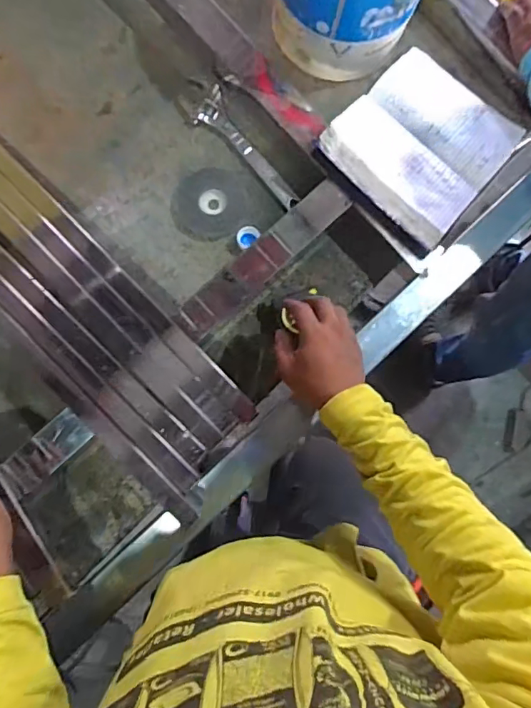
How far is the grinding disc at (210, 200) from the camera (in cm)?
69.3
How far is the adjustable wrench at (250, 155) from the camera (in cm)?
69.8
